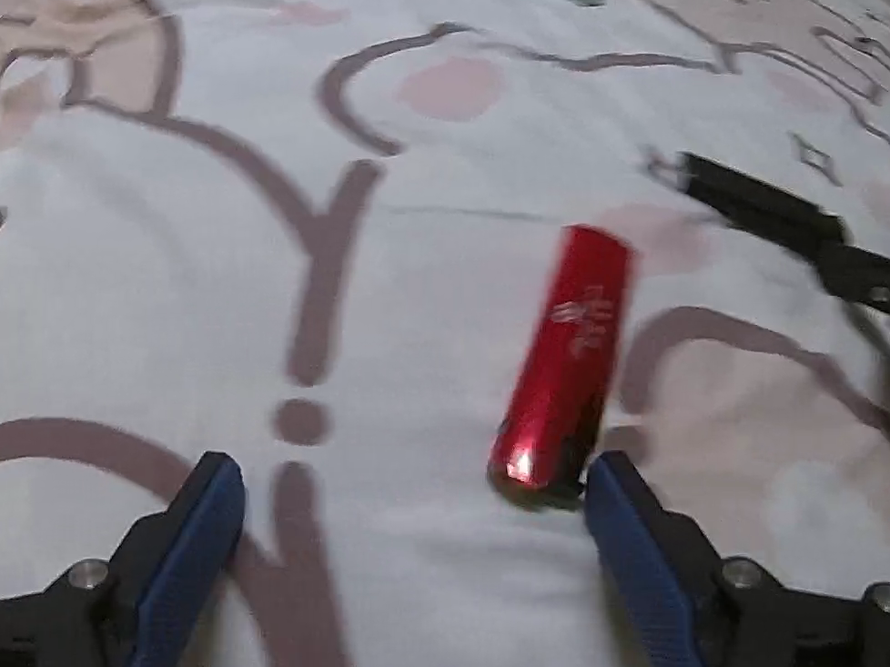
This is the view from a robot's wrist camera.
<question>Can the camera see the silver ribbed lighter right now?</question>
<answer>no</answer>
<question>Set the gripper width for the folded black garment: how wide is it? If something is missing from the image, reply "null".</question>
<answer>null</answer>
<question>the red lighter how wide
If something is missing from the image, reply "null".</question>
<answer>approximately 2.2 centimetres</answer>
